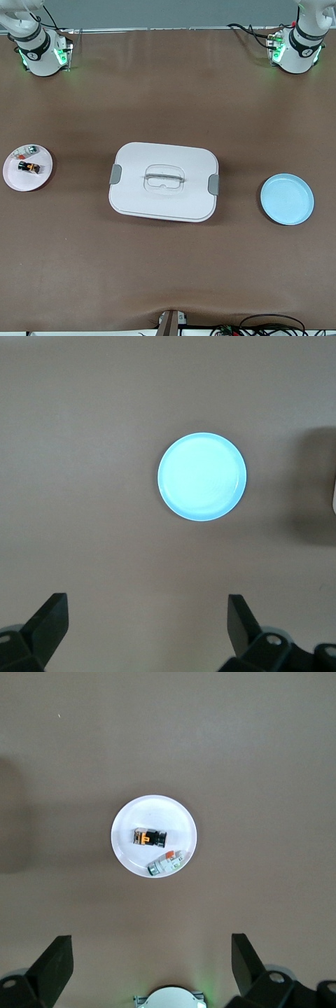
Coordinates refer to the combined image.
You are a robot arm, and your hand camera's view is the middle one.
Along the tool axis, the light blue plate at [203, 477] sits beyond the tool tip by 42.9 cm.
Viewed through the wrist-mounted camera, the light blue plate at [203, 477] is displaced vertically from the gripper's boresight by 8.8 cm up.
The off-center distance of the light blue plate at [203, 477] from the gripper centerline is 9.3 cm to the right.
